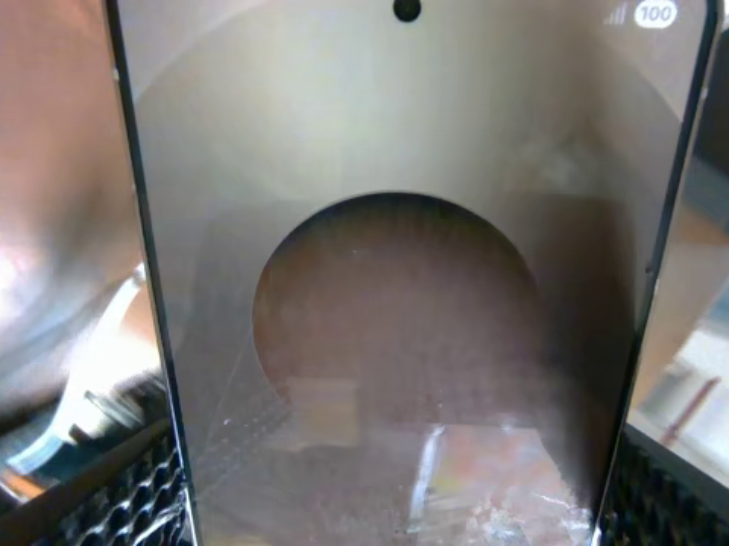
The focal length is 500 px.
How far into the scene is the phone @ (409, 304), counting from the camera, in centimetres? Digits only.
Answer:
8.0
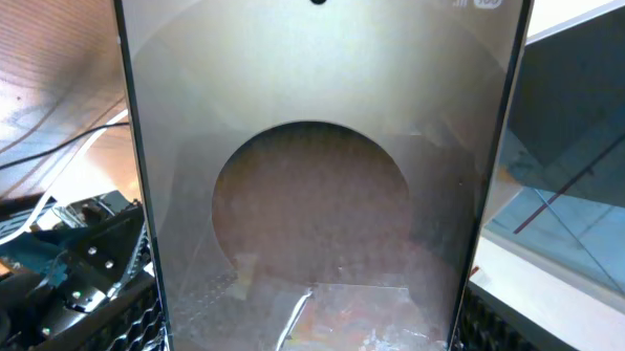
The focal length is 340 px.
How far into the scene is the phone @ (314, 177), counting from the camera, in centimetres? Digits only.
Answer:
7.8
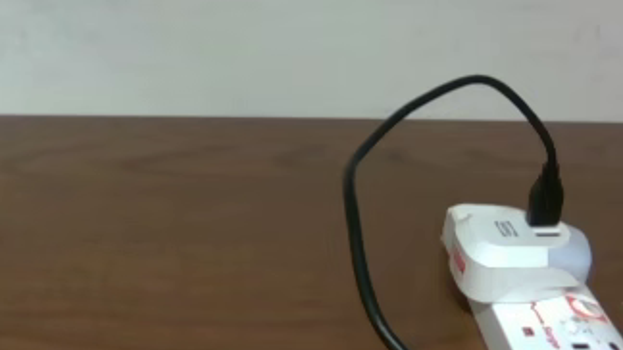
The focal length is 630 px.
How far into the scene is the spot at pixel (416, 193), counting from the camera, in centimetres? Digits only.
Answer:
50.0
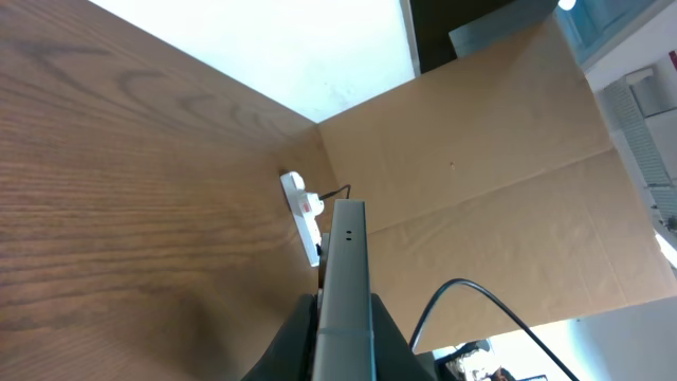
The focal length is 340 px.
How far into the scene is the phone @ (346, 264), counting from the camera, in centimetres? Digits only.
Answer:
9.2
